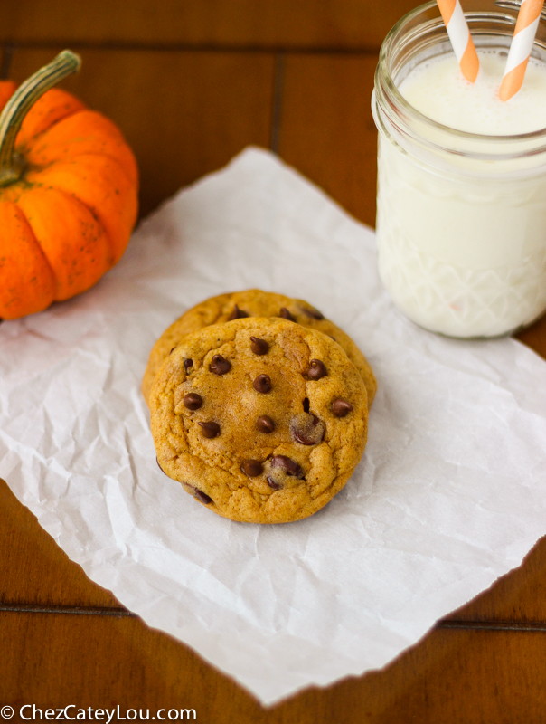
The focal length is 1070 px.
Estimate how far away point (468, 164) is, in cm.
33.9
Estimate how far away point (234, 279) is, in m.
0.419
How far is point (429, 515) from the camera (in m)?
0.361
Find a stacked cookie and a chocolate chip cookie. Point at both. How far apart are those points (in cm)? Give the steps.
Stacked cookie: at (258, 405), depth ≈ 35.2 cm
Chocolate chip cookie: at (252, 309), depth ≈ 38.3 cm
Offset in the image plane ≈ 3.3 cm
Depth offset = 38.3 − 35.2 = 3.1 cm
Distance = √(offset in the image plane² + depth offset²) = √(3.3² + 3.1²) = 4.5 cm
